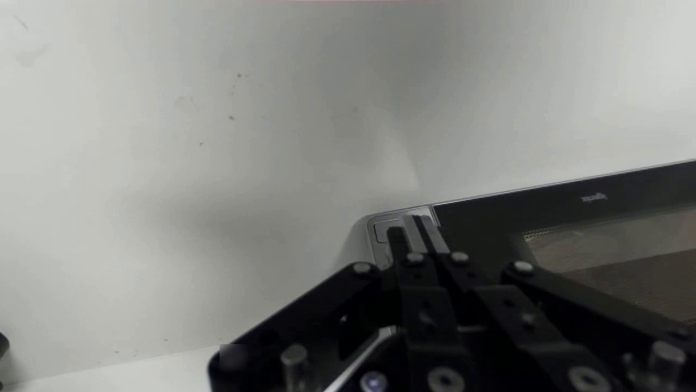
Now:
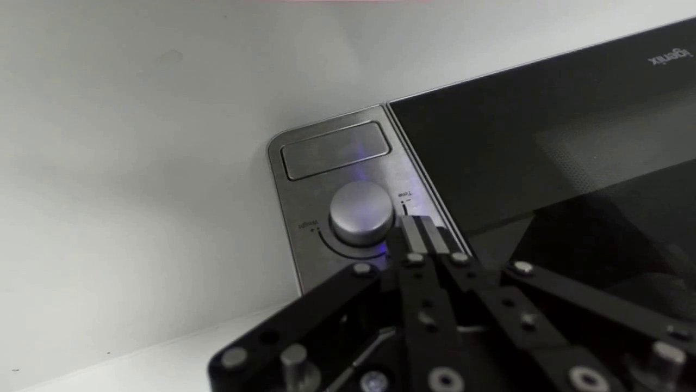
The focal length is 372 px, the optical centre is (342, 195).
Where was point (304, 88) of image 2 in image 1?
[390, 195]
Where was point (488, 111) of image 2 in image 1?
[487, 217]
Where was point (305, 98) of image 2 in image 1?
[390, 199]
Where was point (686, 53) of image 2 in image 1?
[603, 196]
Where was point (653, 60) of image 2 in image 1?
[584, 198]
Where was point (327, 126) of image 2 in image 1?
[399, 214]
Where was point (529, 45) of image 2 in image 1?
[516, 181]
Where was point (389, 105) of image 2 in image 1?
[433, 207]
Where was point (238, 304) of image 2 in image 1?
hidden
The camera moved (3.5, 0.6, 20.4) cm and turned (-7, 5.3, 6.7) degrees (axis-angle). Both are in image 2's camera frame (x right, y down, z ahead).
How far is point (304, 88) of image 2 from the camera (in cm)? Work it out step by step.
Match in image 1: (390, 195)
Lens distortion: small
Corrected for the turn = (390, 195) rotated by (7, -5.3, -6.7) degrees = (353, 146)
Disparity in y = 146 - 88 = 58 px
Pixels from centre = 146 - 195 = -49 px
Depth = (focal length · move down - pixels from centre · move ahead) / disparity = (372 · 0.6 - (-49) · 20.4) / 58 = (223.2 - (-999.6)) / 58 = 1222.8 / 58 = 21.1 cm
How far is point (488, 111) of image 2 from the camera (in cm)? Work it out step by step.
Match in image 1: (487, 217)
Lens distortion: small
Corrected for the turn = (487, 217) rotated by (7, -5.3, -6.7) degrees = (448, 157)
Disparity in y = 157 - 111 = 46 px
Pixels from centre = 157 - 195 = -38 px
Depth = (focal length · move down - pixels from centre · move ahead) / disparity = (372 · 0.6 - (-38) · 20.4) / 46 = (223.2 - (-775.2)) / 46 = 998.4 / 46 = 21.7 cm
